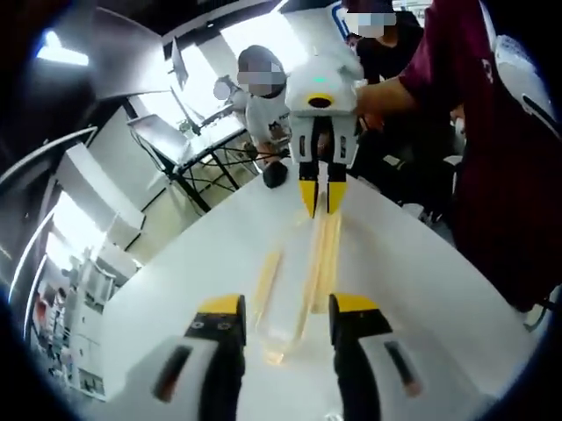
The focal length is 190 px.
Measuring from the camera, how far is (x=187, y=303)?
32.6cm

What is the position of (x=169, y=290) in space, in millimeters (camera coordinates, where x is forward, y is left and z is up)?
(375, 295, -210)

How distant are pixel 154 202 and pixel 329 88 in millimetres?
4928

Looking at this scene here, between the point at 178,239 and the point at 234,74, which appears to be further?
the point at 234,74

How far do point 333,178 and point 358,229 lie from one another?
121 mm

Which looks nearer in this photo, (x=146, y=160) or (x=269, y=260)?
(x=269, y=260)

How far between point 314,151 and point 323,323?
22.5 centimetres

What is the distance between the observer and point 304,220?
35.1 cm

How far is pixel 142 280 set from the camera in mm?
464

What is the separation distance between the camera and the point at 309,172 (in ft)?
0.714

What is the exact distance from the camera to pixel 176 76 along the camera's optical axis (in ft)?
3.152

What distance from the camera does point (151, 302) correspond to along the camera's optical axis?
0.372 m

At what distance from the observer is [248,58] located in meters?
0.602

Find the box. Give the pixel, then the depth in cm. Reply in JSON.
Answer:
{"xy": [299, 271], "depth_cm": 28.2}

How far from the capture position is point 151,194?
12.016 ft

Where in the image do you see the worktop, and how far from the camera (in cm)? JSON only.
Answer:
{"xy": [422, 271], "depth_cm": 18.9}

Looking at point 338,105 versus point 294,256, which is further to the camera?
point 294,256

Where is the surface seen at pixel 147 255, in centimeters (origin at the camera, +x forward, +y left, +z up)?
(224.2, 216.2, -72.6)

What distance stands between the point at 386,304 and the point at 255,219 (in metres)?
0.319
